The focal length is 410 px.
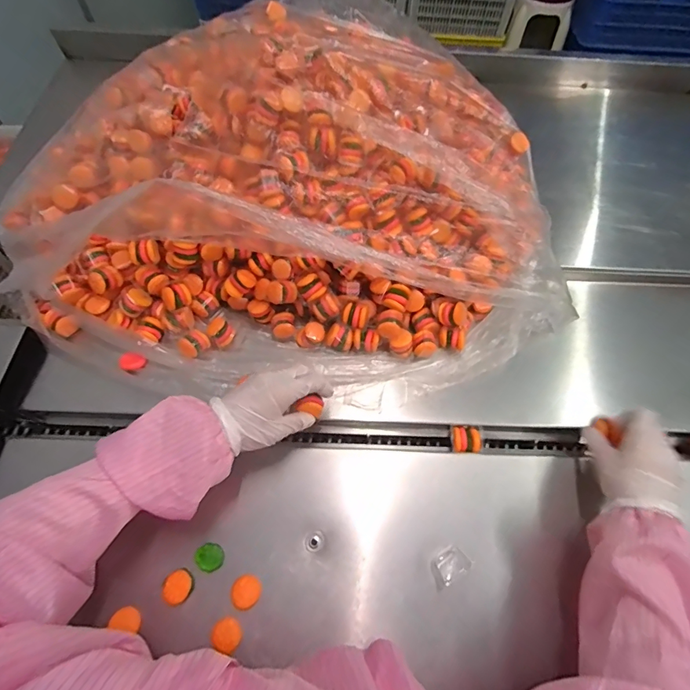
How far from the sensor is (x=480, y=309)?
54.4cm

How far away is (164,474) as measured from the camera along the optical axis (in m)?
0.36

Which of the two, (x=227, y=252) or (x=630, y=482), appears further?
(x=227, y=252)

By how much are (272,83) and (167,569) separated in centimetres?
56.9

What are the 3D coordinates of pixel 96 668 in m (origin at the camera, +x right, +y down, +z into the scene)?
(-0.147, 0.192, 0.261)

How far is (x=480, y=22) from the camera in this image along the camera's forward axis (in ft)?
5.79

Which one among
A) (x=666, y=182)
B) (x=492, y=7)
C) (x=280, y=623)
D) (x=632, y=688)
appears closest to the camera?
(x=632, y=688)

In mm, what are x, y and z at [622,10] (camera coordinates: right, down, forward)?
(1155, -1391, 1580)

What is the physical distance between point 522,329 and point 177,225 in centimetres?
45.0

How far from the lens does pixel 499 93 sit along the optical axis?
779mm

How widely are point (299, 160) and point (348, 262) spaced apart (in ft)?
0.44

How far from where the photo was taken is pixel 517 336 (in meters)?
0.53

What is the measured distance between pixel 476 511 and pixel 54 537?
0.40 m

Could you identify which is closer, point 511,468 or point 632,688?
point 632,688

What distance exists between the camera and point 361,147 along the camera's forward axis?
513mm

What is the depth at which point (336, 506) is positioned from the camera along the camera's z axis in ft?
1.51

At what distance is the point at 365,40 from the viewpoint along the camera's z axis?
0.59 meters

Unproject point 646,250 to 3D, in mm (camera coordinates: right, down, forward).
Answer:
(482, -152, 624)

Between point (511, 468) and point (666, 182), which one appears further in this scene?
point (666, 182)

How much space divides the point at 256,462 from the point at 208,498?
61 mm

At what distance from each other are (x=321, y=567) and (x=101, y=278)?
429 millimetres

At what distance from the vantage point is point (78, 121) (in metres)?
0.55

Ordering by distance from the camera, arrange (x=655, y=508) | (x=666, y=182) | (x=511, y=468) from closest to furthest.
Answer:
1. (x=655, y=508)
2. (x=511, y=468)
3. (x=666, y=182)
